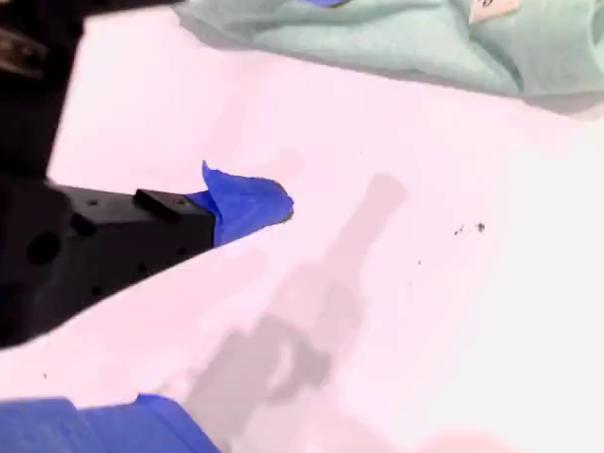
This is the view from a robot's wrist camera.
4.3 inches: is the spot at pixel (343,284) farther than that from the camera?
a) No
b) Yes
b

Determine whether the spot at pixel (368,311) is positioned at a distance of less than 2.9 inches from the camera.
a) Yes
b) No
b

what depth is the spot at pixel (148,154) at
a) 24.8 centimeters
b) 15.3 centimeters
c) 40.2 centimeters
a

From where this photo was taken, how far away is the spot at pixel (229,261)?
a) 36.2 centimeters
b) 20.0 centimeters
b

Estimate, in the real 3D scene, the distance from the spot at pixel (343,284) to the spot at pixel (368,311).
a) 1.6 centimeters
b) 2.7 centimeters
a

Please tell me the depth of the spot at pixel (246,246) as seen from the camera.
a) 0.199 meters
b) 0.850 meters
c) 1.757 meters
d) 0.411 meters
a

